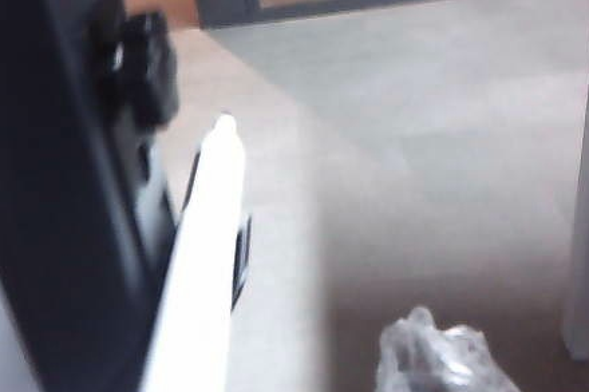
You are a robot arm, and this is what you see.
Measured at the fingertips, my distance to the white marker near [197, 301] is 2.8 cm.
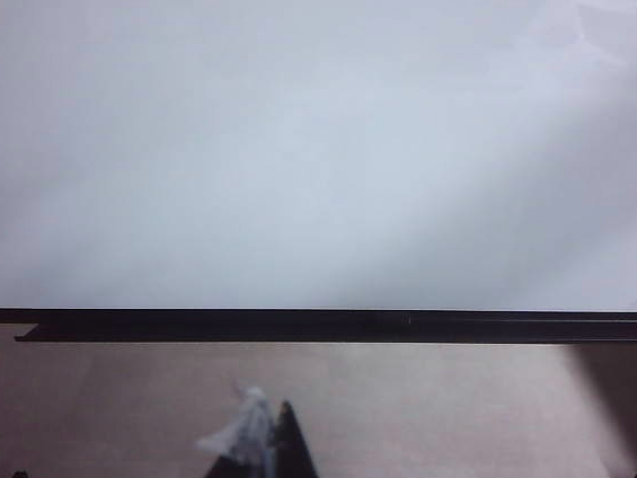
Measured at the fingertips, my distance to the whiteboard near [290, 148] is 31.5 cm.
